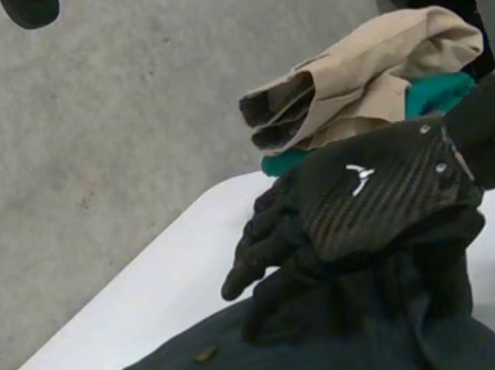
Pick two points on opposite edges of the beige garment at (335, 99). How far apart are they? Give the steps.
True span ~ 25.7 cm
Edge pixels: (258, 147), (464, 22)
Span in the image = sqrt((464 - 258)**2 + (147 - 22)**2) = 241 px
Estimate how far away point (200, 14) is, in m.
1.088
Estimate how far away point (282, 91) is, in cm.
59.5
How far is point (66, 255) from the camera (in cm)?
76.9
